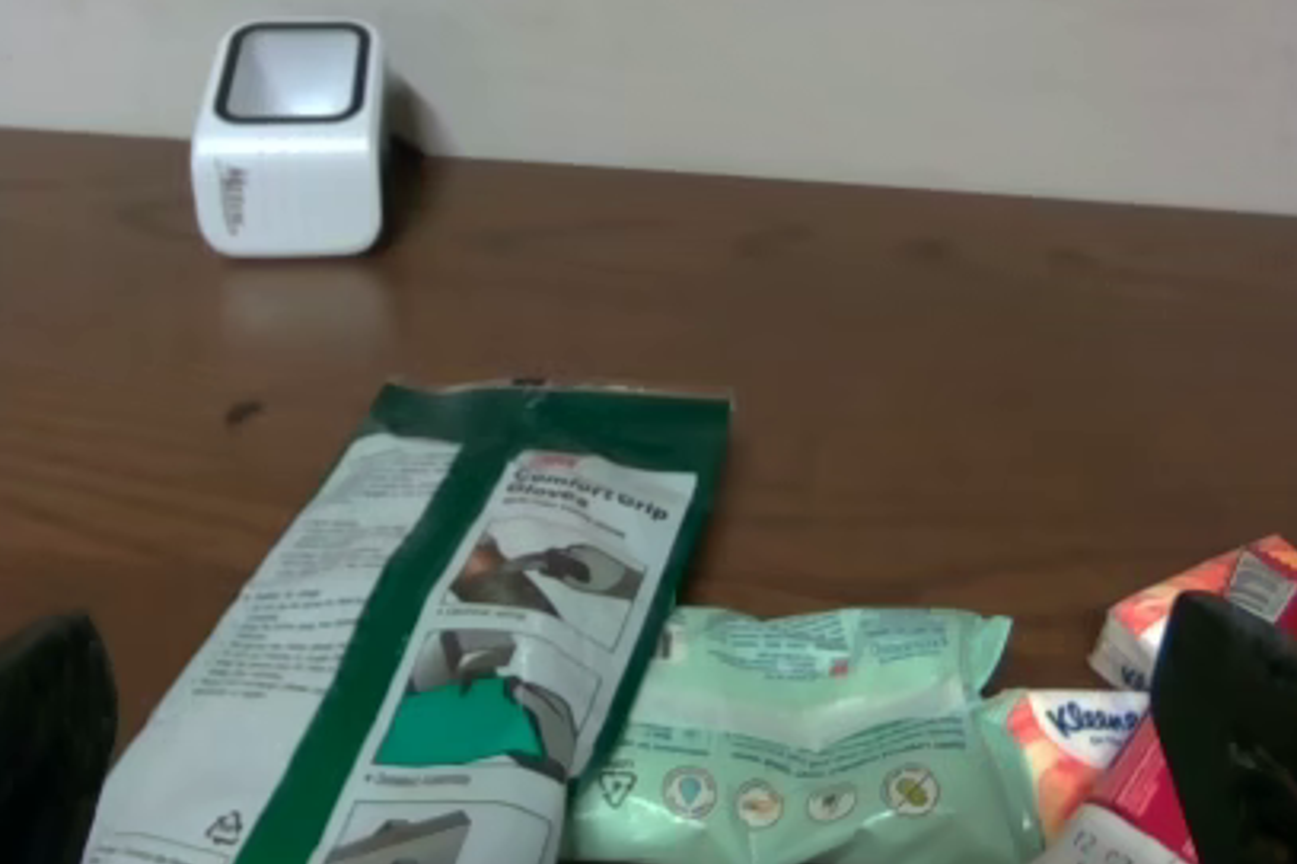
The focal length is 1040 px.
Of the package @ (380,725) and the white barcode scanner, which is a longer way from the camera?
The white barcode scanner

distance camera the pale green packet
Give it in millimetres.
259 mm

Grasp planning: width of the white barcode scanner, in millimetres?
88 mm

